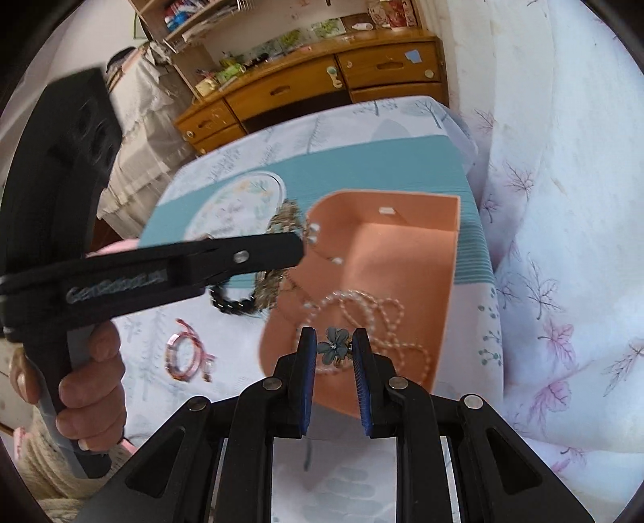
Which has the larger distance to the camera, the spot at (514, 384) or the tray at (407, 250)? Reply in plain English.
Of the spot at (514, 384) and the tray at (407, 250), the one farther from the camera is the spot at (514, 384).
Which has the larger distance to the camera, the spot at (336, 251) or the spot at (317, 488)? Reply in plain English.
Of the spot at (336, 251) and the spot at (317, 488), the one farther from the camera is the spot at (336, 251).
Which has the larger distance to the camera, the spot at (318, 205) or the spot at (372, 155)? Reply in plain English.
Of the spot at (318, 205) and the spot at (372, 155), the one farther from the camera is the spot at (372, 155).
